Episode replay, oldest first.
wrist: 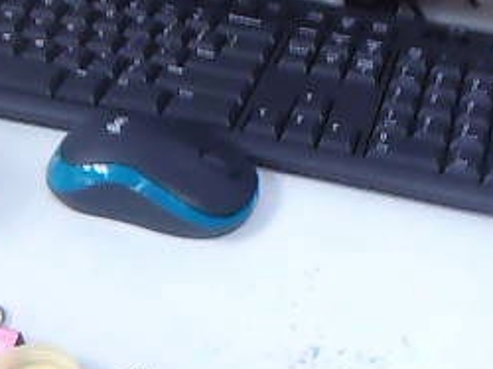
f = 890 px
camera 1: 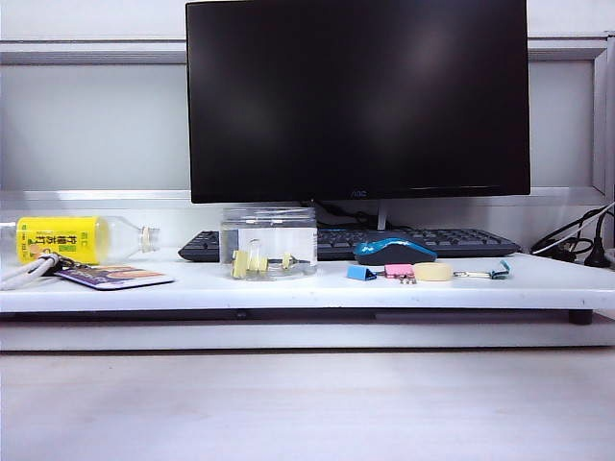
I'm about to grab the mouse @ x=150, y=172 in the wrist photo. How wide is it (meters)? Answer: 0.051 metres
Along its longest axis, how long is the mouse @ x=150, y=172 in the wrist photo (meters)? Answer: 0.094 metres
